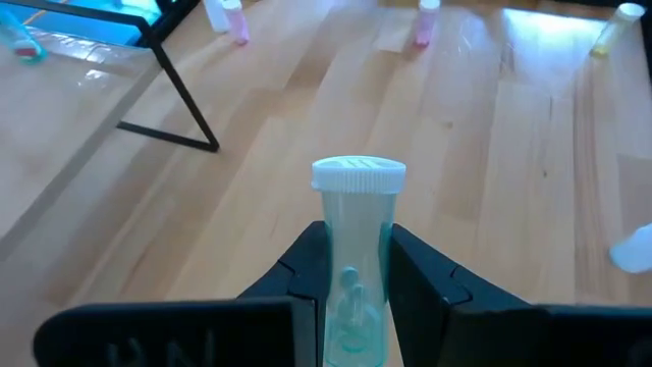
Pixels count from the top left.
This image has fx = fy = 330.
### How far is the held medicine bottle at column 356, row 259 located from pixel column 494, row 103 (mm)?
Around 423 millimetres.

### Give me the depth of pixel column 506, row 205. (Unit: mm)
That's 361 millimetres.

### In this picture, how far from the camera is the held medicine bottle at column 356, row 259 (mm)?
Roughly 94 millimetres from the viewpoint.

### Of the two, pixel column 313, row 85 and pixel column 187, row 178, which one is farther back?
I think pixel column 313, row 85.

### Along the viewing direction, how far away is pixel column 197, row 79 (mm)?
I'd estimate 496 millimetres.

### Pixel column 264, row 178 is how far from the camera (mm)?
The camera is 398 millimetres from pixel column 264, row 178.

